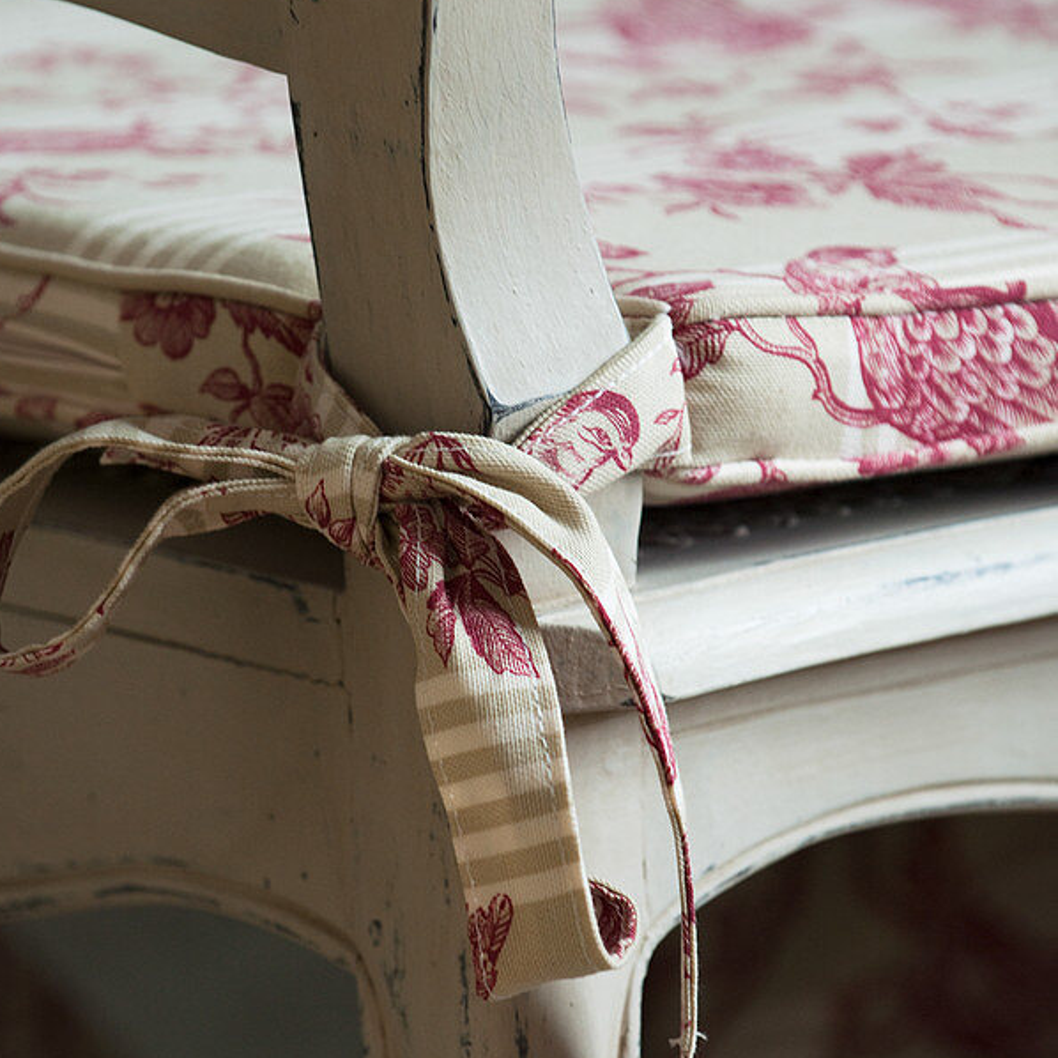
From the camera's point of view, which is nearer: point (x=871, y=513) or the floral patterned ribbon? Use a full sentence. Comparing point (x=871, y=513) and the floral patterned ribbon, the smaller distance from the camera belongs to the floral patterned ribbon.
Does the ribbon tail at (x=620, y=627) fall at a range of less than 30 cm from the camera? no
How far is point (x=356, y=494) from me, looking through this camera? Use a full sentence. The estimated depth of point (x=356, y=494) from the camera is 60.6 cm.
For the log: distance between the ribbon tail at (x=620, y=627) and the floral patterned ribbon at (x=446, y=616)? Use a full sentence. The straight-line distance between the ribbon tail at (x=620, y=627) and the floral patterned ribbon at (x=446, y=616) is 3.5 cm.
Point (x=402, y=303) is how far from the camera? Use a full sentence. Measured from the camera, point (x=402, y=303) is 60.9 cm away.
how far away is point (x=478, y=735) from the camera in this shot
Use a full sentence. The distance from the camera to point (x=478, y=735) is 60.2 cm.
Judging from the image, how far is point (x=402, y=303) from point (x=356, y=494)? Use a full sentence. The actual distance between point (x=402, y=303) and point (x=356, y=494) is close to 4.1 cm.
